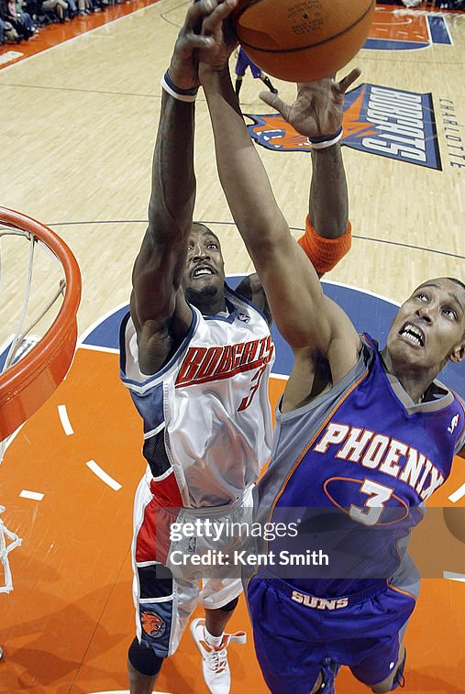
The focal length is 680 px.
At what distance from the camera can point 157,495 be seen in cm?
257

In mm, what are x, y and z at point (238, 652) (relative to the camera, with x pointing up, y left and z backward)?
(-1522, -32, -3318)

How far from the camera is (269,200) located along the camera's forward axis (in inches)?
69.1

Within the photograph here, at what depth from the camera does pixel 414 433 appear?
224cm

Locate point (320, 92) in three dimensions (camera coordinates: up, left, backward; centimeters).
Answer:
(71, -25, -196)

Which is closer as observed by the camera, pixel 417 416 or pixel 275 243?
pixel 275 243

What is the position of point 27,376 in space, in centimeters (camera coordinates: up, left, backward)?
(-9, 64, -212)

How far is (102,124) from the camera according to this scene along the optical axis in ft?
34.0

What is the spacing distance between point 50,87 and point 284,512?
36.8ft

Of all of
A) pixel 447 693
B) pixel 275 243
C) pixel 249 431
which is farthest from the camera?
pixel 447 693

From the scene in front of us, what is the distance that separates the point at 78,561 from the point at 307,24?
294 cm

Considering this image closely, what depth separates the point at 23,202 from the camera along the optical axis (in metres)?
7.82

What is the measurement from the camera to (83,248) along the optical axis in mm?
6974

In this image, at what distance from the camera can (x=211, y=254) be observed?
2.68 m

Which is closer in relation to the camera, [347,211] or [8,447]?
[347,211]

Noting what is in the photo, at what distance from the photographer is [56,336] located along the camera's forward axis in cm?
228

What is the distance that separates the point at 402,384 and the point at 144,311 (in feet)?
2.92

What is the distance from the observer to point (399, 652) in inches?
104

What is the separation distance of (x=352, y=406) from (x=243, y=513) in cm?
78

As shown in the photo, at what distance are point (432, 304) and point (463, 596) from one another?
6.81 feet

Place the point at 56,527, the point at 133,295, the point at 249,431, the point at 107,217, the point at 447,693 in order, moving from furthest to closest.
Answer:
the point at 107,217, the point at 56,527, the point at 447,693, the point at 249,431, the point at 133,295

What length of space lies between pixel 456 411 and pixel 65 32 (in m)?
16.1

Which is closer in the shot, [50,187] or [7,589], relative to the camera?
[7,589]
